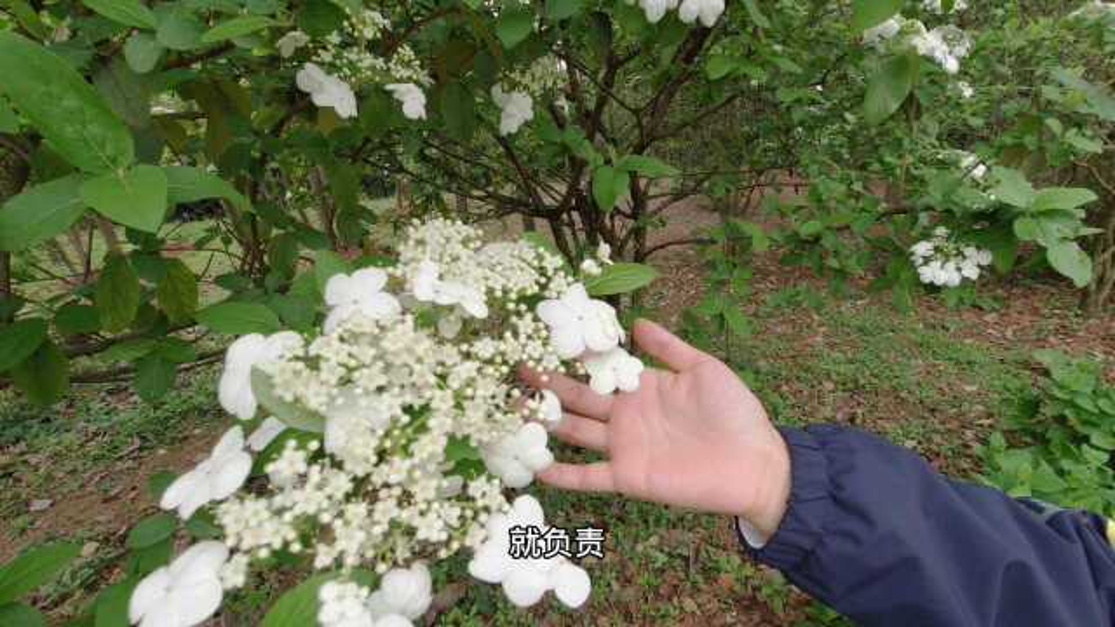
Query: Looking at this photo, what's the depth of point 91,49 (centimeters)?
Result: 47.8cm
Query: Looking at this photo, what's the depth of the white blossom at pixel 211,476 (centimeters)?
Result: 37.9cm
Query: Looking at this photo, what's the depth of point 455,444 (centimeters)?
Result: 37.6cm
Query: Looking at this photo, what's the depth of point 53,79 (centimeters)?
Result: 36.0cm
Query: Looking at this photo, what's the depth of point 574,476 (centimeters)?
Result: 52.2cm
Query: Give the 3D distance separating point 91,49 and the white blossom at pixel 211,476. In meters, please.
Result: 0.316m
